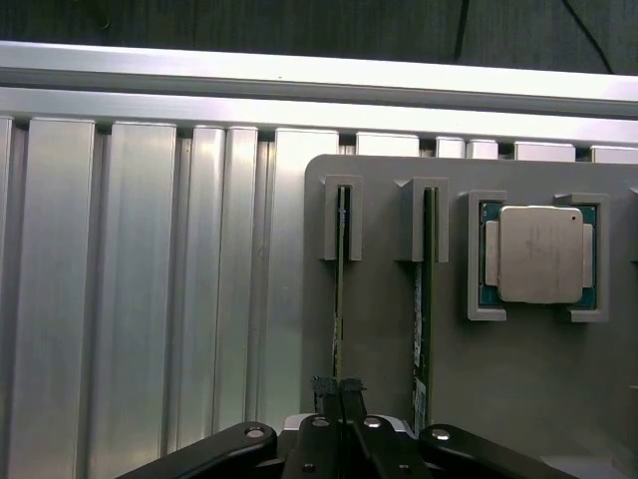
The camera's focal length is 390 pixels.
more remote of the spot at pixel x=221, y=33 and the square silver processor chip at x=539, y=253 = the spot at pixel x=221, y=33
3D dist the grey holder at x=378, y=329 to the square silver processor chip at x=539, y=253 = 0.08 metres
3D distance between the spot at pixel x=504, y=16 and the spot at pixel x=254, y=441 = 1.30 metres
depth difference (the spot at pixel x=504, y=16 farther than the spot at pixel x=254, y=223) = 0.88 metres
straight-line distance the spot at pixel x=221, y=33 to the spot at pixel x=66, y=449 = 1.08 metres
point-to-point distance the spot at pixel x=262, y=395–the spot at pixel x=201, y=182 = 0.11 metres
